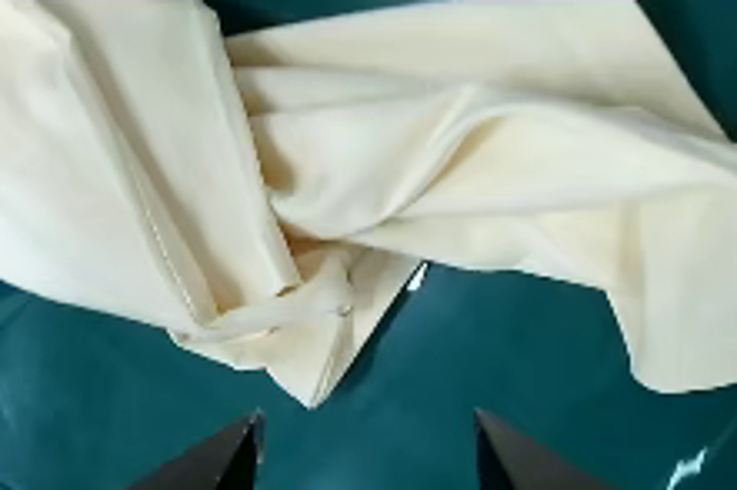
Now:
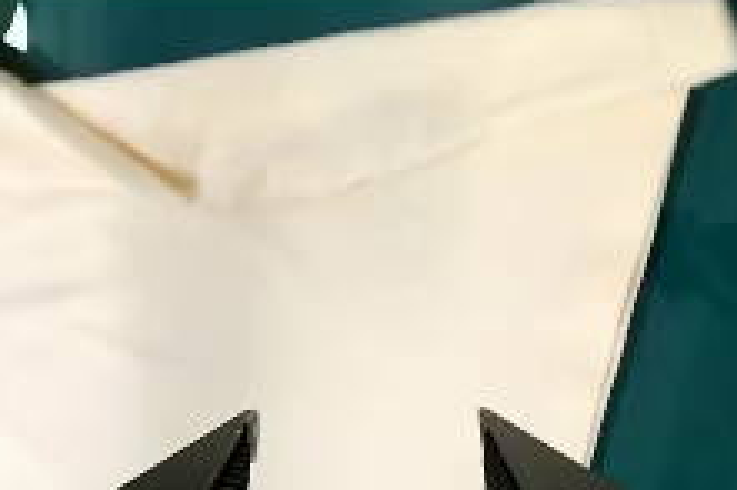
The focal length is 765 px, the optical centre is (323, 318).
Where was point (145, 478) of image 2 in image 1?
on the gripper
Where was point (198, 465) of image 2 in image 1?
on the gripper
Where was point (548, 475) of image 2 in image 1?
on the gripper
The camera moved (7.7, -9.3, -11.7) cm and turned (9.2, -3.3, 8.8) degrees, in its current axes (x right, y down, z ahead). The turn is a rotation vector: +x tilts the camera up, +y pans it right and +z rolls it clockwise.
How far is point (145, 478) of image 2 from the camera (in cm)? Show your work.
In image 1: it moves with the camera, so can't triangulate
Depth by eye ≈ 12.9 cm
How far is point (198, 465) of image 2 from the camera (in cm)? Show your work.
In image 1: it moves with the camera, so can't triangulate
Depth by eye ≈ 13.6 cm
